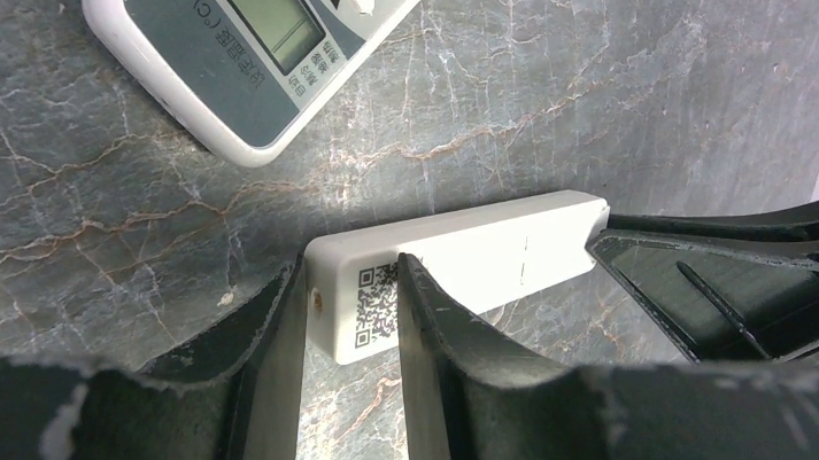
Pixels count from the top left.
Tell the distance of the fingers tips to the QR label at (376, 278). Answer in meters. Just the number. 0.009
